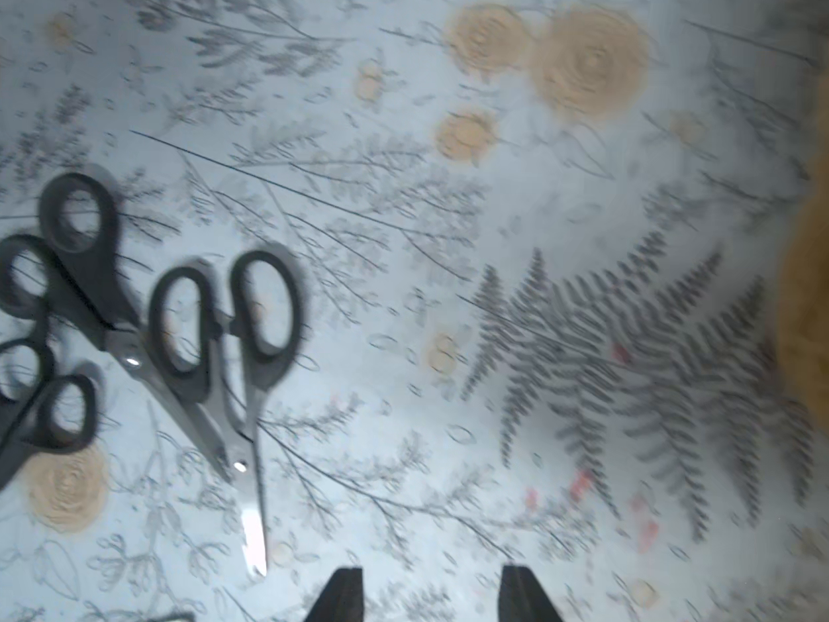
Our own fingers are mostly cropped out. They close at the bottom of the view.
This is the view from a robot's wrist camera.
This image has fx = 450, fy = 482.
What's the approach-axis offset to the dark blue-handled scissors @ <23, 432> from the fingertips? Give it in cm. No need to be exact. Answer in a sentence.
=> Along the gripper's pointing direction, the dark blue-handled scissors @ <23, 432> lie ahead of the fingertips by 8 cm.
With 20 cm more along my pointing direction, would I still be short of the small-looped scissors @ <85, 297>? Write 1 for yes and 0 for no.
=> 0
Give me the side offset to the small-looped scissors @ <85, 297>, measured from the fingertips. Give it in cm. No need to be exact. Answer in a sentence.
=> The left-right offset of the small-looped scissors @ <85, 297> with respect to the end effector is 14 cm left.
